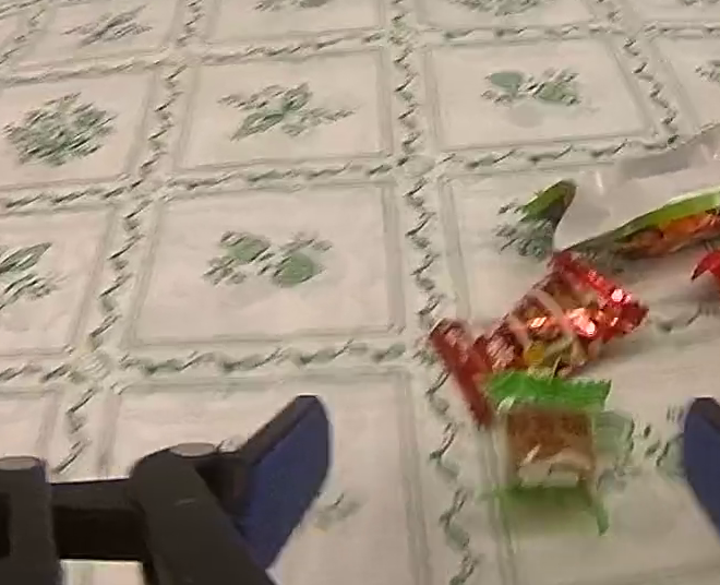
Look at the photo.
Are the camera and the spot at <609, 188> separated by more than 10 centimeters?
Yep
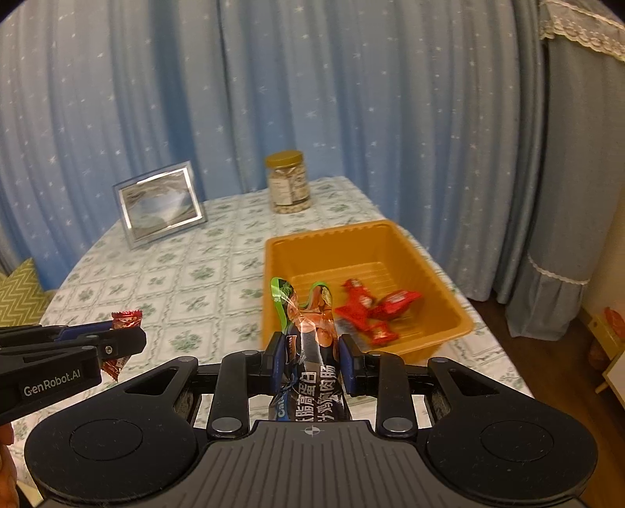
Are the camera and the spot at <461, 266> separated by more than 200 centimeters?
Nope
